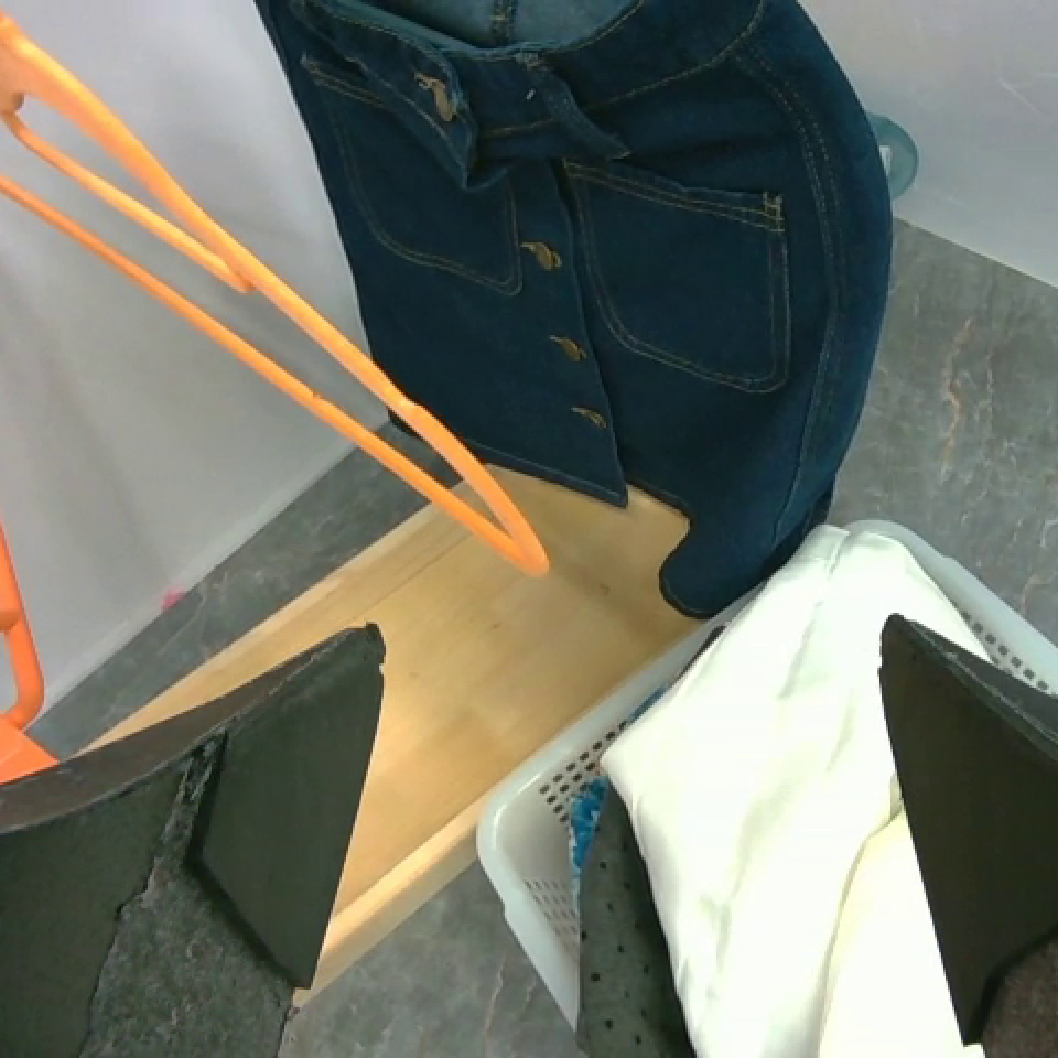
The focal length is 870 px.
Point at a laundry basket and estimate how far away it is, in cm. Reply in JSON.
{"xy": [525, 858], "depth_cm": 51.6}
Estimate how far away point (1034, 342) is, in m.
0.793
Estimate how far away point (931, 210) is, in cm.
90.4
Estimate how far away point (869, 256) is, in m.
0.359
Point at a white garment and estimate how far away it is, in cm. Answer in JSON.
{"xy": [754, 781], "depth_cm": 44.6}
